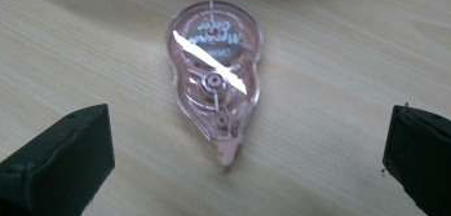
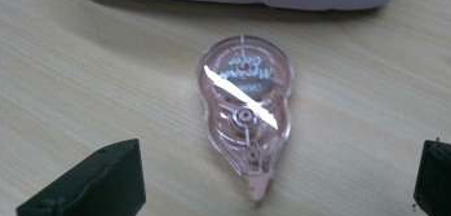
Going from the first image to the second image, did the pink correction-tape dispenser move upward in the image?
no

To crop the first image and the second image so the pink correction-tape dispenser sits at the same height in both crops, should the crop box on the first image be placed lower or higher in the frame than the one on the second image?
higher

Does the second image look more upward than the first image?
yes

